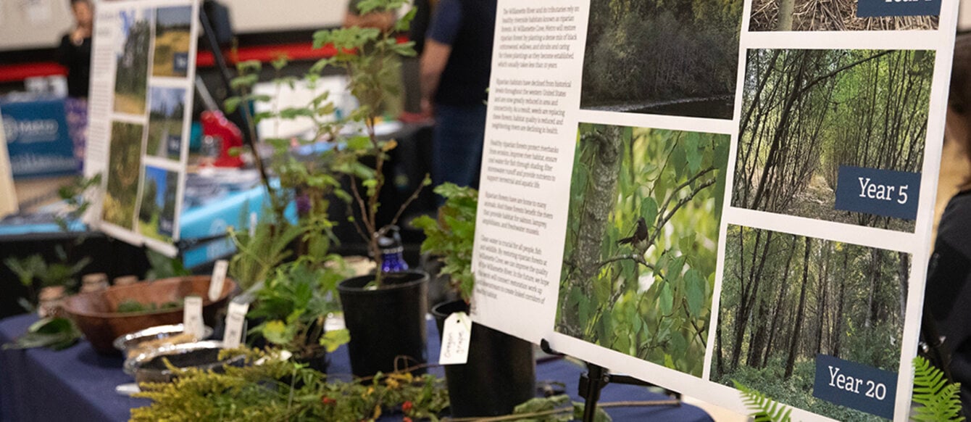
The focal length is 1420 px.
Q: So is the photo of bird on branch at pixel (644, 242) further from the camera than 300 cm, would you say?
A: No.
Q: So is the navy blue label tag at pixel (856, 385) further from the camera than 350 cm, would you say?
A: No.
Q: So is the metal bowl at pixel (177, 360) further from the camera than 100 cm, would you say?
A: Yes.
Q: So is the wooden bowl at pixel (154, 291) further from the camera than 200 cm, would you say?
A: Yes.
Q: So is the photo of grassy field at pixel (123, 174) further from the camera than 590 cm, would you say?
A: No.
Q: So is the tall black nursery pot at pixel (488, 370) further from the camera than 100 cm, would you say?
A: Yes.
